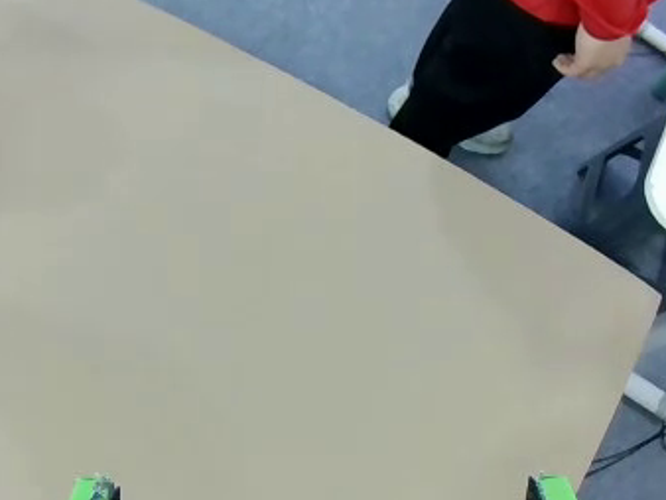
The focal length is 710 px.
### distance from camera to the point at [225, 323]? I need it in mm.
695 mm.

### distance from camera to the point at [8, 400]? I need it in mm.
653 mm.

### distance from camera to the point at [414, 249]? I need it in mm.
735 mm.

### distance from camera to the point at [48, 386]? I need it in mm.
662 mm.

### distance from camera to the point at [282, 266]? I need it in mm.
717 mm.

